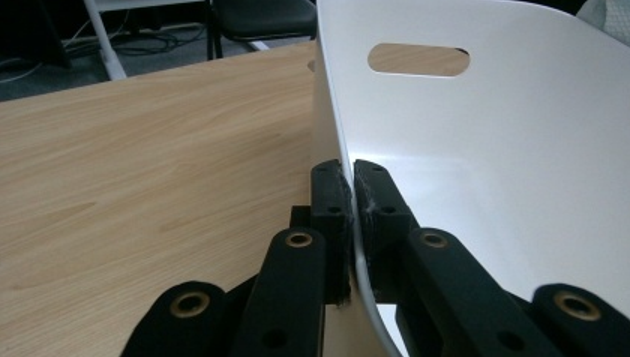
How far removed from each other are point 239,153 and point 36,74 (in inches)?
70.30

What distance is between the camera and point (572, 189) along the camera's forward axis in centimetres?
22.7

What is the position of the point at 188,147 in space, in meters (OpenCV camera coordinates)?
(-0.124, -0.030, 0.319)

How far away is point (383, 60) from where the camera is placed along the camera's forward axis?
0.499 metres

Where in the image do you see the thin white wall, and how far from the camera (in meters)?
(524, 149), 0.261 meters

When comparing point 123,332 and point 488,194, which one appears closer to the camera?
point 123,332

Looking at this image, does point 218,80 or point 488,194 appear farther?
point 218,80

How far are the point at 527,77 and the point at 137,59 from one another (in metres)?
1.902

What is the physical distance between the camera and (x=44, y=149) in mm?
302

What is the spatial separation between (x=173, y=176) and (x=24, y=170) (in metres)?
0.125

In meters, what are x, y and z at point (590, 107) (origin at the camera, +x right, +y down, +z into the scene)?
(0.189, -0.049, 0.221)

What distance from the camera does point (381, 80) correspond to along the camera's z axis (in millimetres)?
258

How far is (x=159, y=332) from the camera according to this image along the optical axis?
0.051 meters

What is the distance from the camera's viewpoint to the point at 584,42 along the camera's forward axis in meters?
0.222

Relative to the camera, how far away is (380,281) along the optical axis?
80mm

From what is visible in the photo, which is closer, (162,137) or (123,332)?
(123,332)

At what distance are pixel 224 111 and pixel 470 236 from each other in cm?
27.9

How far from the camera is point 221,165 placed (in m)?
0.304
